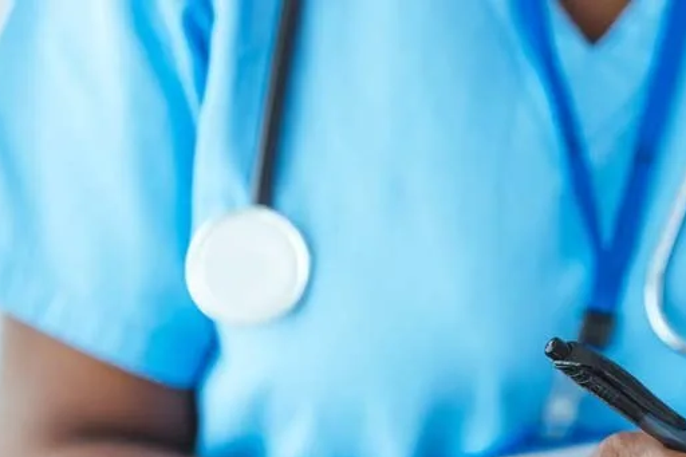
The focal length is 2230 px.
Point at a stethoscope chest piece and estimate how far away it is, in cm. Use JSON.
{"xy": [247, 267], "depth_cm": 89.4}
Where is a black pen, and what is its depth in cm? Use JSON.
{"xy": [671, 429], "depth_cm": 75.1}
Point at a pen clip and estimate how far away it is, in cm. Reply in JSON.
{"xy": [610, 382], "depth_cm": 71.2}
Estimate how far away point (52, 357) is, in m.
0.942
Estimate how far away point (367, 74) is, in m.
0.925
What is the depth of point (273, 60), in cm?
91.5
